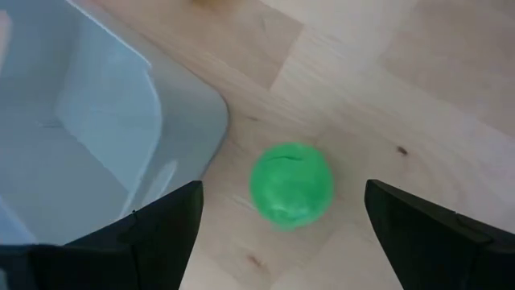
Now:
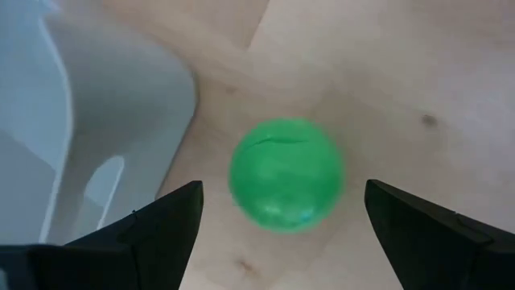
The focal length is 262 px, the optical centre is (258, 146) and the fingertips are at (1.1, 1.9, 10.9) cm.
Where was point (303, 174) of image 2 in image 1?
[301, 180]
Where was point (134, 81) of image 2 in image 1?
[191, 110]
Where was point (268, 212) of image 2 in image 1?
[275, 209]
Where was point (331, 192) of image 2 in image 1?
[321, 195]
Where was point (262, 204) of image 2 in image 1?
[271, 203]
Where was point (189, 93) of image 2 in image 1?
[223, 119]
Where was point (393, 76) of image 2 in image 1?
[376, 117]
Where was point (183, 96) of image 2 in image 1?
[219, 121]
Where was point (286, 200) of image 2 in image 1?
[288, 201]
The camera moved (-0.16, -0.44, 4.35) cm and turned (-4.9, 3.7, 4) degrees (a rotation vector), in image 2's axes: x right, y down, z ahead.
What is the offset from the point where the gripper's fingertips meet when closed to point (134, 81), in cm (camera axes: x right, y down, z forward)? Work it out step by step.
In image 1: (191, 110)
Lens distortion: small
Corrected for the turn = (191, 110) rotated by (4.9, -3.7, -4) degrees = (168, 91)
Disparity in x = 168 - 134 = 34 px
Pixels from centre = 168 - 258 = -90 px
Depth = (focal length * move right - pixels from centre * move ahead) / disparity = (262 * (-0.16) - (-90) * 4.35) / 34 = (-41.92 - (-391.5)) / 34 = 349.58 / 34 = 10.3 cm
Right of the camera = (x - centre x) * depth / focal length = (134 - 258) * 10.3 / 262 = -4.9 cm
Down from the camera = (y - centre y) * depth / focal length = (81 - 146) * 10.3 / 262 = -2.6 cm
From the fingertips = (right, down, depth) - fingertips = (-4.9, -2.6, 10.3) - (1.1, 1.9, 10.9) = (-6.0, -4.5, -0.6) cm
Between the fingers? no
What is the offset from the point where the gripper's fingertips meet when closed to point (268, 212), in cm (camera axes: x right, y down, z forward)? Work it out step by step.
In image 1: (275, 209)
Lens distortion: small
Corrected for the turn = (275, 209) rotated by (4.9, -3.7, -4) degrees = (261, 185)
Disparity in y = 185 - 212 = -27 px
Pixels from centre = 185 - 146 = 39 px
Depth = (focal length * move down - pixels from centre * move ahead) / disparity = (262 * (-0.44) - 39 * 4.35) / (-27) = (-115.28 - 169.65) / (-27) = -284.93 / (-27) = 10.6 cm
Right of the camera = (x - centre x) * depth / focal length = (268 - 258) * 10.6 / 262 = 0.4 cm
Down from the camera = (y - centre y) * depth / focal length = (212 - 146) * 10.6 / 262 = 2.7 cm
From the fingertips = (right, down, depth) - fingertips = (0.4, 2.7, 10.6) - (1.1, 1.9, 10.9) = (-0.7, 0.8, -0.3) cm
Between the fingers? yes
